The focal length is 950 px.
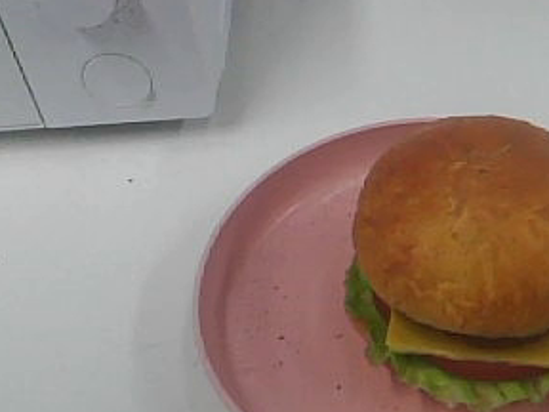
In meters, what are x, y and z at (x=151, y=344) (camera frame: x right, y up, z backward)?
(-0.056, -0.064, -0.447)

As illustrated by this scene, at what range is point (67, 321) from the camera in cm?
46.3

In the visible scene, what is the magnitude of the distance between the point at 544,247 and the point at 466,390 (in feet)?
0.223

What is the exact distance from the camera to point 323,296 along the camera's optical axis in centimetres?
44.0

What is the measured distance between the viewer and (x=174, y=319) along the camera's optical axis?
45.5 cm

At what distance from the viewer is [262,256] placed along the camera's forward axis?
1.508 feet

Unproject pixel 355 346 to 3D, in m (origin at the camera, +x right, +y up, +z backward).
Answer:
(0.036, -0.062, -0.417)

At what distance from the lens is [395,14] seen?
0.599 metres

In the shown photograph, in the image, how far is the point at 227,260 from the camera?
1.474ft

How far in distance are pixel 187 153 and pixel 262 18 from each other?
126 mm

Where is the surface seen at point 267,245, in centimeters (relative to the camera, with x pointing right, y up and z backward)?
(-0.3, -1.9, -46.4)

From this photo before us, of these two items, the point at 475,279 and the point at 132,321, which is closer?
the point at 475,279

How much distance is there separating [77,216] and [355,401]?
19.1 cm

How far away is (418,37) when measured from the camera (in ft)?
1.908

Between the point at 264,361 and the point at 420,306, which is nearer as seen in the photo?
the point at 420,306

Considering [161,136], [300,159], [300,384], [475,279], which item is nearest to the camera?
[475,279]

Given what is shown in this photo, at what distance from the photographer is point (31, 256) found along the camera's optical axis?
1.622 feet

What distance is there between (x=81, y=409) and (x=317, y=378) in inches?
4.17

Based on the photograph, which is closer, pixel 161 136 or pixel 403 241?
pixel 403 241

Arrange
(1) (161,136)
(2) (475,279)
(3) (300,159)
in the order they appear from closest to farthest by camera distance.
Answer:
(2) (475,279) < (3) (300,159) < (1) (161,136)

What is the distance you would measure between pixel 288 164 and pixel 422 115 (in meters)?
0.101

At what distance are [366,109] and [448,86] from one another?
0.166 feet

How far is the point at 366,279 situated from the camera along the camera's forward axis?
0.368 metres
